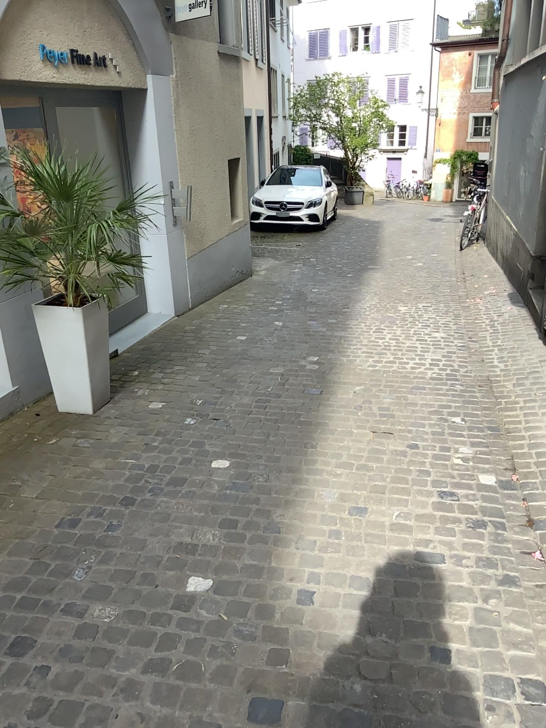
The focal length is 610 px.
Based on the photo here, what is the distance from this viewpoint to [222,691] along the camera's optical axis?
1832 mm

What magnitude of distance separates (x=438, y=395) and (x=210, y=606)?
2.36 meters

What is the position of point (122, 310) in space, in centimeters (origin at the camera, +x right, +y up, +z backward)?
(-122, 38, -497)

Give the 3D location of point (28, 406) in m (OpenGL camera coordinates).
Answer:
(-1.53, -0.32, -3.82)

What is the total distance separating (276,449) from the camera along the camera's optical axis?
332 cm

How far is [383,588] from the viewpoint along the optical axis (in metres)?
2.25

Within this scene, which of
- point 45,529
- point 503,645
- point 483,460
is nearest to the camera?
point 503,645

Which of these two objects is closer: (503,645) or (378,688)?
(378,688)

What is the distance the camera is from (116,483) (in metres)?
2.98

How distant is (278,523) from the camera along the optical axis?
266 centimetres

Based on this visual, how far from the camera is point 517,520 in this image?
2658 millimetres

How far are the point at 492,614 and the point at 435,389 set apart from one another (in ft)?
6.98

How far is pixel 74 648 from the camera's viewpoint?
1.98 m

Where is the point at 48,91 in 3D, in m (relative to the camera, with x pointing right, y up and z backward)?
(-1.60, 1.90, -4.35)

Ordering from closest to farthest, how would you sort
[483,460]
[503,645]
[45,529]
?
[503,645] < [45,529] < [483,460]

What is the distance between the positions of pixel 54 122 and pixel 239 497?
123 inches

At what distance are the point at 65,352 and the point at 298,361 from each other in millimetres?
1761

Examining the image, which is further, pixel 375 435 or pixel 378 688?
pixel 375 435

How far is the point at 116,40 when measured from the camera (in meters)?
4.70

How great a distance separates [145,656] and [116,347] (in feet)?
10.5

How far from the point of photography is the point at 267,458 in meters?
3.23

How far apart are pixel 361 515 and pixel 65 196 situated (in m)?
2.27

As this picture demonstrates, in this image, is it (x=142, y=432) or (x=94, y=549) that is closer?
(x=94, y=549)
